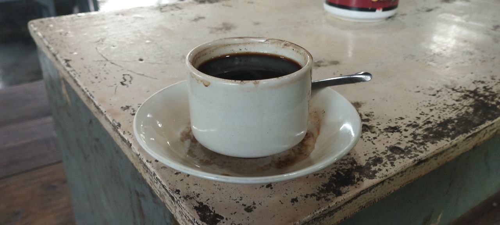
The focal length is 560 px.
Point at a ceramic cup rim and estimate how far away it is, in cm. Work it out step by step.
Pixel: (249, 40)
Opposite edges: (186, 58), (312, 58)
Span in the image = 312 - 186 = 126 px
Real span: about 7.7 cm
Distance from the camera = focal length * real span / span in the image = 560 * 7.7 / 126 = 34.2 cm
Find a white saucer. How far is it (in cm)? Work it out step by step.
Pixel: (207, 163)
Opposite edges: (135, 137), (355, 141)
Span in the image = sqrt((355 - 135)^2 + (141 - 137)^2) = 220 px
Real span: about 13.2 cm
Distance from the camera = focal length * real span / span in the image = 560 * 13.2 / 220 = 33.6 cm
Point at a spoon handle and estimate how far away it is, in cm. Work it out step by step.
Pixel: (342, 80)
Opposite edges: (311, 85), (371, 75)
Span in the image = sqrt((371 - 311)^2 + (85 - 75)^2) = 61 px
Real span: about 3.9 cm
Distance from the camera = focal length * real span / span in the image = 560 * 3.9 / 61 = 35.8 cm
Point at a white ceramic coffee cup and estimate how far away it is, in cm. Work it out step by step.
Pixel: (248, 101)
Opposite edges: (189, 100), (307, 102)
Span in the image = sqrt((307 - 189)^2 + (102 - 100)^2) = 118 px
Real span: about 6.9 cm
Distance from the camera = focal length * real span / span in the image = 560 * 6.9 / 118 = 32.7 cm
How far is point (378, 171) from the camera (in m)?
0.335
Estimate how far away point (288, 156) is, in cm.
33.3
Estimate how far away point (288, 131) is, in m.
0.329
